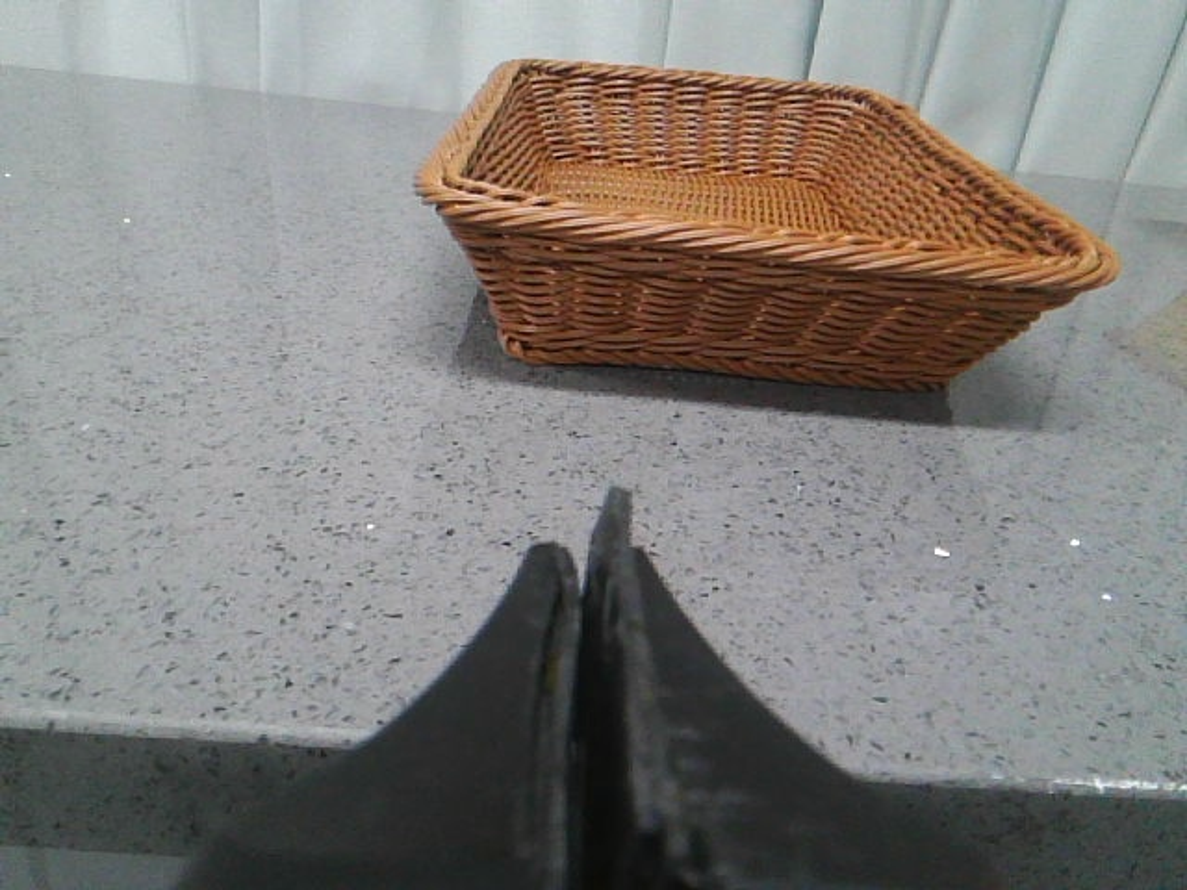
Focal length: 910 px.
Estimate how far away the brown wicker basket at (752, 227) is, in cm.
30.3
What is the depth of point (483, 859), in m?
0.050
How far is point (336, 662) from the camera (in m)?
0.199
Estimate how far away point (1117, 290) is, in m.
0.493
